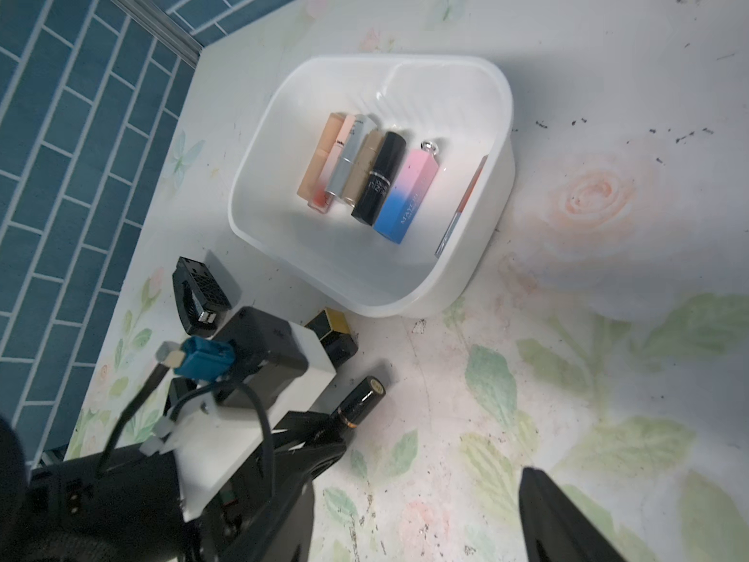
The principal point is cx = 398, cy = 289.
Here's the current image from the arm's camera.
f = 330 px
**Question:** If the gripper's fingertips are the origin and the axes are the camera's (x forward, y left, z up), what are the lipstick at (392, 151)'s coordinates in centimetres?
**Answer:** (18.5, 1.4, 16.9)

